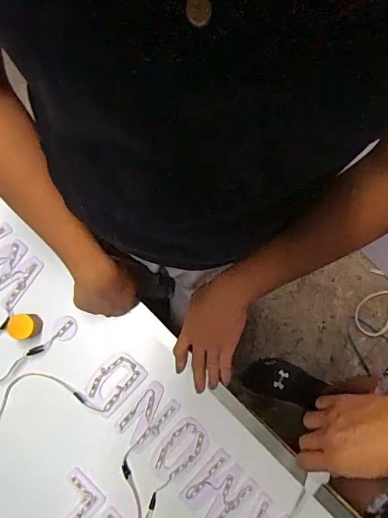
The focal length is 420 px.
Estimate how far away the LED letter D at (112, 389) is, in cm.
56.9
